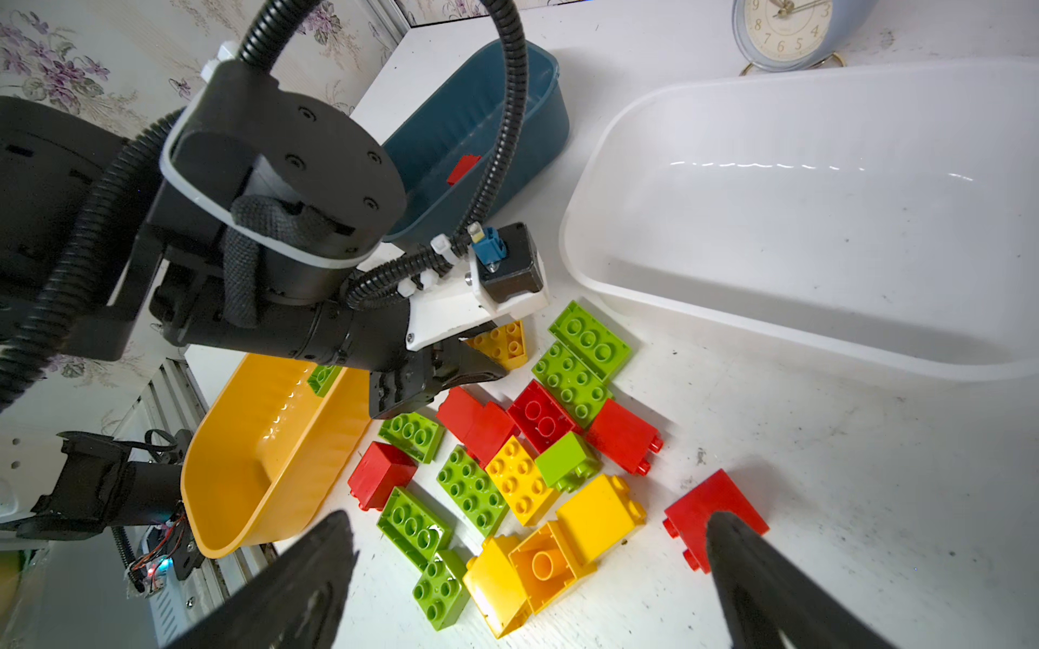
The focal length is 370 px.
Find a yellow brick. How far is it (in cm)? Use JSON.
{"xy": [600, 515], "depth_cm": 21.1}
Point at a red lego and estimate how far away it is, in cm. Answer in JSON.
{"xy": [622, 436], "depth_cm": 23.8}
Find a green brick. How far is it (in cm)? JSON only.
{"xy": [467, 483], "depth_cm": 28.3}
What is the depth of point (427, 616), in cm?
24.3
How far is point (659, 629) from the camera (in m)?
0.204
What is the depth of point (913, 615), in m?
0.166
